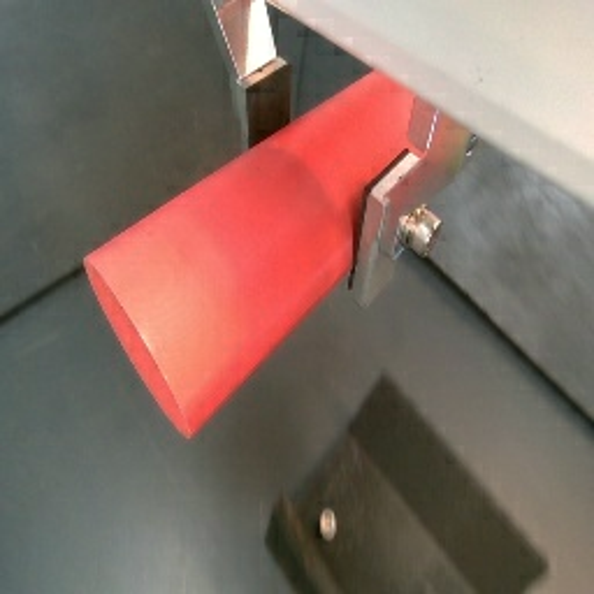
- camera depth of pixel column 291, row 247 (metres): 0.114
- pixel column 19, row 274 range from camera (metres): 0.262
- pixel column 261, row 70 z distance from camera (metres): 0.142
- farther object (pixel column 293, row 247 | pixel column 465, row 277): pixel column 465, row 277
